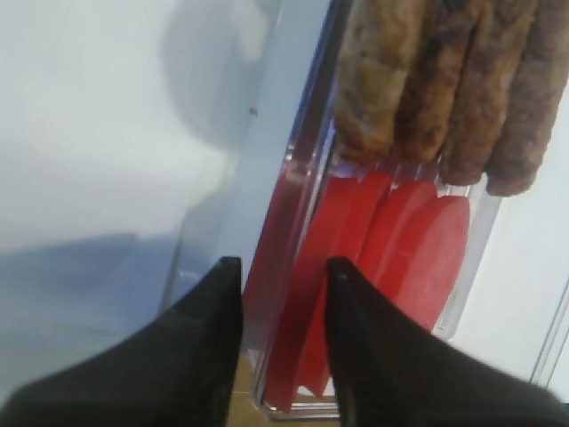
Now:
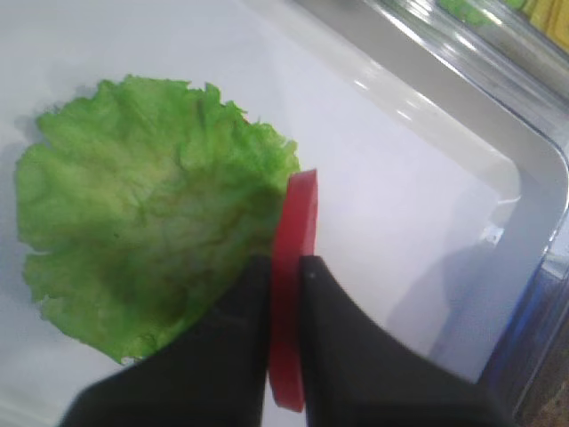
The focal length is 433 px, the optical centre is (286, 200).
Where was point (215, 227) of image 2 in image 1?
out of view
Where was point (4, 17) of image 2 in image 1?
out of view
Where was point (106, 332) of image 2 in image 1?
out of view
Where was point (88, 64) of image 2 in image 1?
out of view
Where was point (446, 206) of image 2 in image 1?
out of view
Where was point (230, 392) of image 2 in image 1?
on the gripper
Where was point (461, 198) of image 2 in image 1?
out of view
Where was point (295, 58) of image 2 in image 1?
out of view
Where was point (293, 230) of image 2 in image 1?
moved
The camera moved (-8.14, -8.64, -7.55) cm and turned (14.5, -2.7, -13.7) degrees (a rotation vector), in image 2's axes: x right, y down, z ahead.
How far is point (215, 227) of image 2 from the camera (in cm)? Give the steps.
Match in image 1: out of view, so can't triangulate
Depth ≈ 18.9 cm
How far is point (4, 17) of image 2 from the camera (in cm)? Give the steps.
Match in image 1: out of view, so can't triangulate
Depth ≈ 18.0 cm
